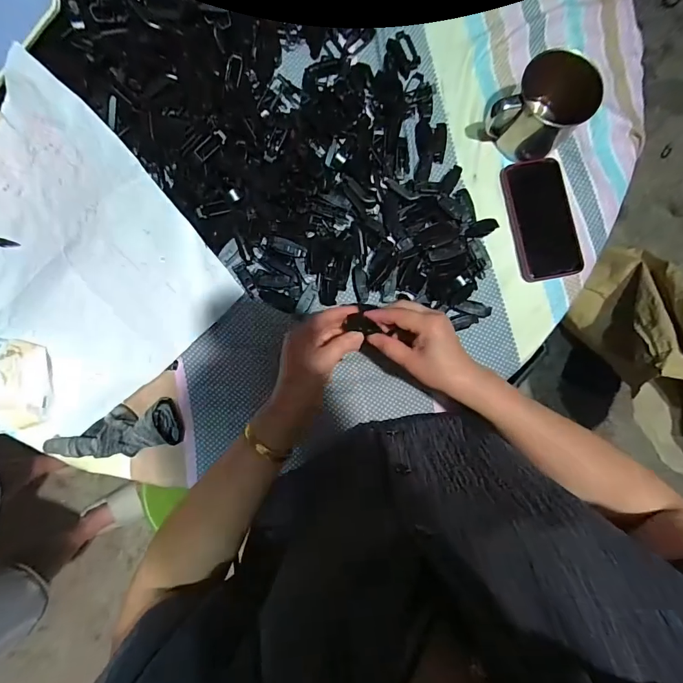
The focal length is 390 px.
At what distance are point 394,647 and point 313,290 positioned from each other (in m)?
0.383

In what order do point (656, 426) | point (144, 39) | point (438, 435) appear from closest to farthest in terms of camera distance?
point (438, 435)
point (144, 39)
point (656, 426)

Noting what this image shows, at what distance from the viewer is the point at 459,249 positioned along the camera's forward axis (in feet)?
1.604

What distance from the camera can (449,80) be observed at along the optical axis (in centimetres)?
54.0

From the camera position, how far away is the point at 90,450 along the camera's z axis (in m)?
0.469

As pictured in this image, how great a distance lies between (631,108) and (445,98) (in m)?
0.260

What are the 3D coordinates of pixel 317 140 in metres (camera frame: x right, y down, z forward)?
(-0.031, -0.254, 0.490)

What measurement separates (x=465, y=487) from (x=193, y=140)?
475mm

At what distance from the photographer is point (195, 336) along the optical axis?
0.482m

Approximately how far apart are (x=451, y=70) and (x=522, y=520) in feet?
1.883

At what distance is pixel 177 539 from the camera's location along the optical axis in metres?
0.358

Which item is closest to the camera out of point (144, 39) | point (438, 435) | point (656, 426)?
point (438, 435)

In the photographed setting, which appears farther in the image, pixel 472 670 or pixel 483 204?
pixel 483 204

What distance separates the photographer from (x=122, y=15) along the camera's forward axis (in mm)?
462

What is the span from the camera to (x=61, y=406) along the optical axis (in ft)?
1.653

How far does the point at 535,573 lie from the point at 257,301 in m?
0.409

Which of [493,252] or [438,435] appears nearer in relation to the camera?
[438,435]

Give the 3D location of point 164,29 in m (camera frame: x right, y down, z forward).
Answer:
(-0.209, -0.369, 0.460)

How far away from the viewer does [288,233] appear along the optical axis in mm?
497

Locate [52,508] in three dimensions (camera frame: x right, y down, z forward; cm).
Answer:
(-101.3, 58.4, 136.3)

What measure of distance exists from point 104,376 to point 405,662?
0.460 meters

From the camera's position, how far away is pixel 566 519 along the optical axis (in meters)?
0.245
